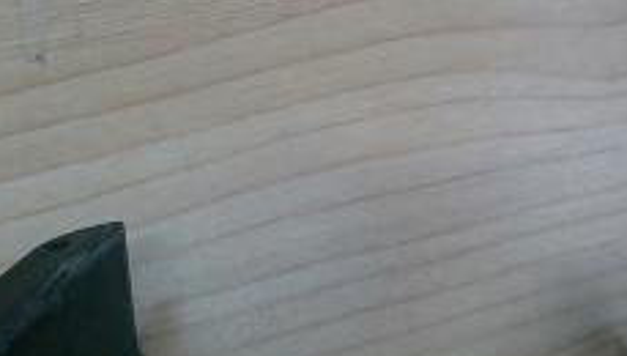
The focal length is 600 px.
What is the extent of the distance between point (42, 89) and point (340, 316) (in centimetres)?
7.9

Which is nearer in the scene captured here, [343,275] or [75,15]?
[343,275]

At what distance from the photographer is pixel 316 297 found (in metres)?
0.103

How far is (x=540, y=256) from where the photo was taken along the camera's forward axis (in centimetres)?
10.6

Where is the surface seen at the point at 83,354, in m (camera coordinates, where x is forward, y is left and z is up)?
(0.073, 0.029, -0.022)

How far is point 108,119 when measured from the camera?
12.4cm

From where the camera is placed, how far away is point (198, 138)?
12.1cm

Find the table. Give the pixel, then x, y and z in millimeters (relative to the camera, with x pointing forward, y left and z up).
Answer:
[324, 116], at (123, -2, 12)

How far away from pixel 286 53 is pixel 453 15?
0.039 meters

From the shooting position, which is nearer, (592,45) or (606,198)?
(606,198)

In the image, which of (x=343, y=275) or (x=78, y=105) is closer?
(x=343, y=275)

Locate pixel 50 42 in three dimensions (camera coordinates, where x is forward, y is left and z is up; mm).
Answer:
(134, 57, 29)

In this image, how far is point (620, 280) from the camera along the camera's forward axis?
103 millimetres

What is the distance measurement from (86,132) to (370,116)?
5.7 cm

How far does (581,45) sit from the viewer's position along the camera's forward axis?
0.434 ft

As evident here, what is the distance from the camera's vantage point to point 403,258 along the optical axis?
0.106 meters

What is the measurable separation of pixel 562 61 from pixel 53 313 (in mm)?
112

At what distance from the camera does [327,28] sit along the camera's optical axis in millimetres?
136
